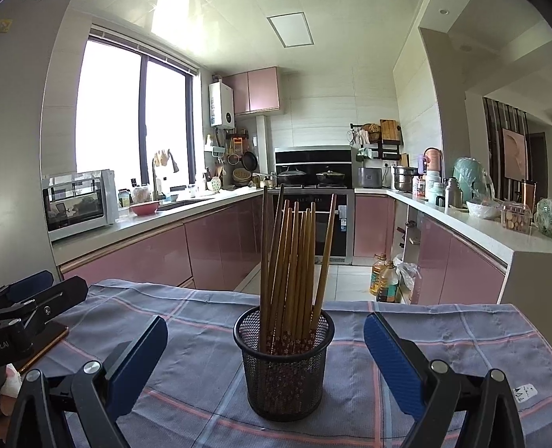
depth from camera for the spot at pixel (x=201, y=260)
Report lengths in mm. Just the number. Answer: 1369
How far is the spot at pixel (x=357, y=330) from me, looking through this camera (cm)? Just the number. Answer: 31.2
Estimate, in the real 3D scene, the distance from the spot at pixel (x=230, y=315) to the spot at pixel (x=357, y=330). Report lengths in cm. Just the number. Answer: 20.5
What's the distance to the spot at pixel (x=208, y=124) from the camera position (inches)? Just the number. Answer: 95.2
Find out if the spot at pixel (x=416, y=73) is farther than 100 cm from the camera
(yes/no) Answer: yes
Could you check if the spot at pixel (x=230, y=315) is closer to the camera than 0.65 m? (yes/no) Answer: yes
